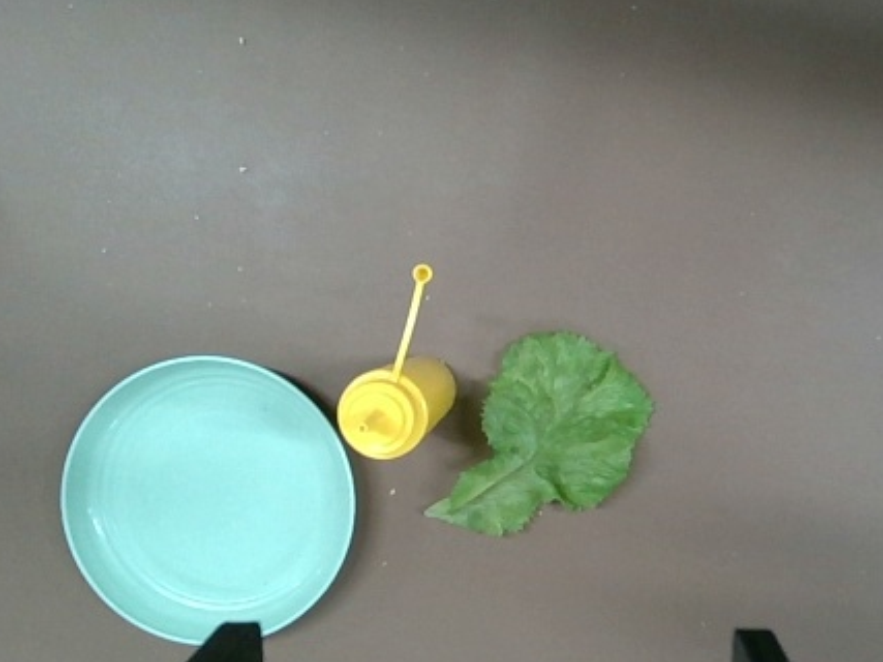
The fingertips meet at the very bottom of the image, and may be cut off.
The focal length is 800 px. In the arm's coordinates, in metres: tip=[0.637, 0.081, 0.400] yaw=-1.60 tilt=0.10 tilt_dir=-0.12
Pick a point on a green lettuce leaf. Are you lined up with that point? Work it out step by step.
Green lettuce leaf: at (553, 431)
Spot straight below the gripper: (531, 434)
Offset right in the picture: about 0.015 m
Offset up in the picture: about 0.002 m
Picture right, in the arm's axes = (cos(yaw), sin(yaw)) = (cos(-1.60), sin(-1.60)) = (-0.029, -1.000)
Picture up, in the arm's axes = (-sin(yaw), cos(yaw)) = (1.000, -0.029)
Move = offset right * picture right + offset up * picture up = 0.015 * (-0.029, -1.000) + 0.002 * (1.000, -0.029) = (0.002, -0.015) m
New position = tip + move = (0.637, 0.081) + (0.002, -0.015) = (0.639, 0.066) m
Distance to move = sqrt(0.002^2 + (-0.015)^2) = 0.015 m
Lined up (within 0.02 m)? 0.015 < 0.02, so yes
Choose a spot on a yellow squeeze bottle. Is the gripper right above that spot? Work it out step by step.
Yellow squeeze bottle: at (391, 408)
Spot straight below the gripper: (531, 434)
Offset right in the picture: about -0.069 m
Offset up in the picture: about 0.030 m
Picture right, in the arm's axes = (cos(yaw), sin(yaw)) = (cos(-1.60), sin(-1.60)) = (-0.029, -1.000)
Picture up, in the arm's axes = (-sin(yaw), cos(yaw)) = (1.000, -0.029)
Move = offset right * picture right + offset up * picture up = -0.069 * (-0.029, -1.000) + 0.030 * (1.000, -0.029) = (0.032, 0.068) m
New position = tip + move = (0.637, 0.081) + (0.032, 0.068) = (0.669, 0.149) m
Distance to move = sqrt(0.032^2 + 0.068^2) = 0.075 m
Lined up (within 0.02 m)? 0.075 >= 0.02, so no
